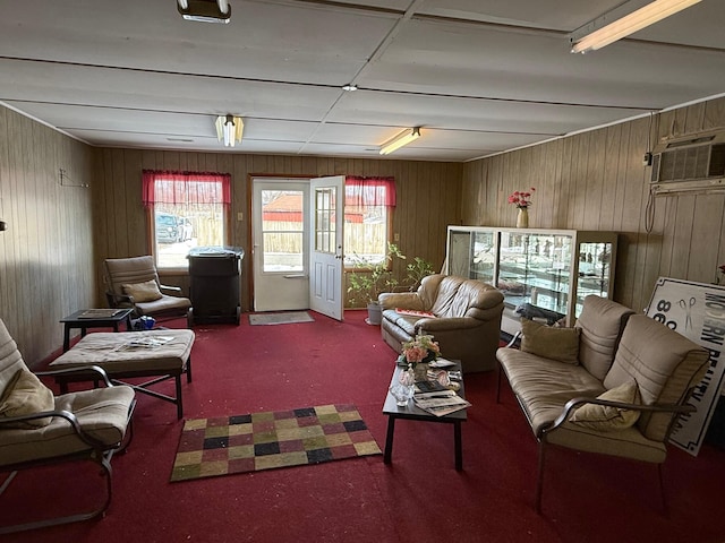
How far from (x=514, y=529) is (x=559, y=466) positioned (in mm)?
693

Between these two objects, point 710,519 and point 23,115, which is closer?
point 710,519

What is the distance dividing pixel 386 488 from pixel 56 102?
370 cm

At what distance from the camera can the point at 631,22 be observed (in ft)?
6.14

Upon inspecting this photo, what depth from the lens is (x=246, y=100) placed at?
11.3 feet

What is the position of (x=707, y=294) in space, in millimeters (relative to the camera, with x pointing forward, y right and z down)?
(3082, 2318, 156)

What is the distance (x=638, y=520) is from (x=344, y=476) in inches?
57.1

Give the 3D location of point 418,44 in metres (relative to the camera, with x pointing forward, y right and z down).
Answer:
(2.30, 0.28, -1.14)

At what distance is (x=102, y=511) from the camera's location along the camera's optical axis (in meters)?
2.16

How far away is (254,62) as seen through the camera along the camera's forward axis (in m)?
2.60

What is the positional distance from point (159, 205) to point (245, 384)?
11.1 feet

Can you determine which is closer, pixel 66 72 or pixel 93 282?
pixel 66 72

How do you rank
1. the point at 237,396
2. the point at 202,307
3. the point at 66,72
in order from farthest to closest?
the point at 202,307 > the point at 237,396 > the point at 66,72

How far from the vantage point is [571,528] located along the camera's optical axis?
2131 millimetres

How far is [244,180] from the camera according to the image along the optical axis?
6.33 metres

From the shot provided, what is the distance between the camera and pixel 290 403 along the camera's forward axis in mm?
3420

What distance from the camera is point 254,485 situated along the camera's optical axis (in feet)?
7.91

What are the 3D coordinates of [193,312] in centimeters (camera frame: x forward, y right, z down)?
(569, -210, 51)

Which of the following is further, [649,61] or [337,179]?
[337,179]

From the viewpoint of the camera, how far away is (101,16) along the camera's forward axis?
1.99 meters

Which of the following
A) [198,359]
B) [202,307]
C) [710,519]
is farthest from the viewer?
[202,307]

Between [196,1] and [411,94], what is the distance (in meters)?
1.84

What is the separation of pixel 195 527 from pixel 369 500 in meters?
0.83
